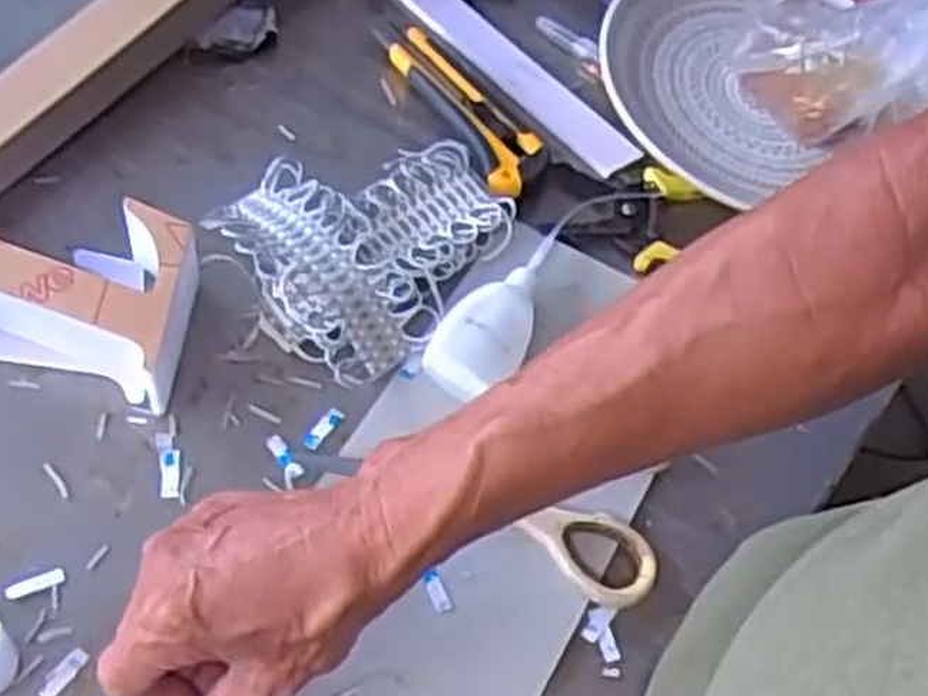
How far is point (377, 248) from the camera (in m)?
0.570
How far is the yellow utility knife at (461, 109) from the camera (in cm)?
65.4
